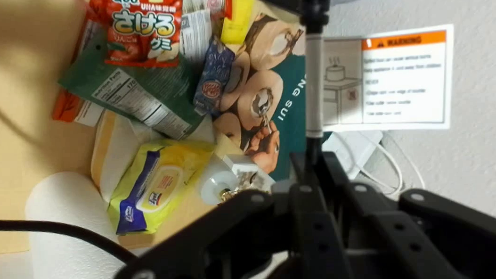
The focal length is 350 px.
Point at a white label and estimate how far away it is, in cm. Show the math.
Position in the image: (120, 91)
Endpoints: (105, 81), (180, 137)
Span in the image = √((180 - 105)² + (137 - 81)²) = 94 px
Physical span ≈ 15.0 cm
Distance from the camera = focal length · physical span / span in the image = 350 · 15.0 / 94 = 55.9 cm
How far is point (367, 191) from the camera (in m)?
0.13
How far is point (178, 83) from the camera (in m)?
0.54
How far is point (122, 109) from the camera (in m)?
0.53
